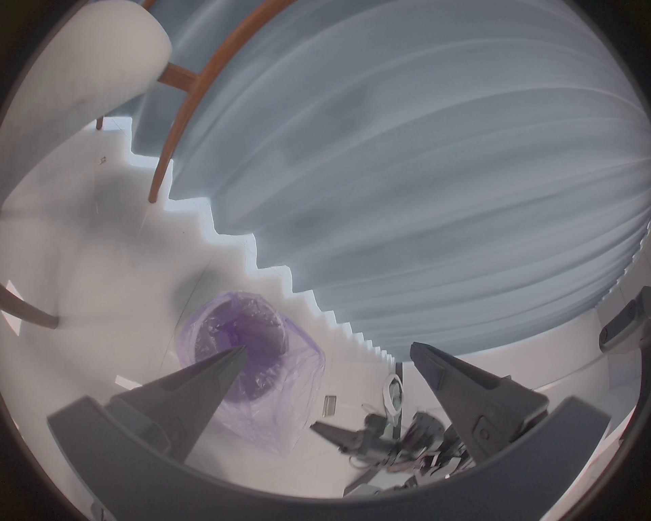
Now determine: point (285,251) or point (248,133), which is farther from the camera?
Point (285,251)
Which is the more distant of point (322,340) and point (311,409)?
Point (322,340)
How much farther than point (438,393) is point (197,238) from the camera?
42.7 centimeters
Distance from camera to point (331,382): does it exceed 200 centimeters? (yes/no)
No
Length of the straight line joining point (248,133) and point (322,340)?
93.6 centimeters
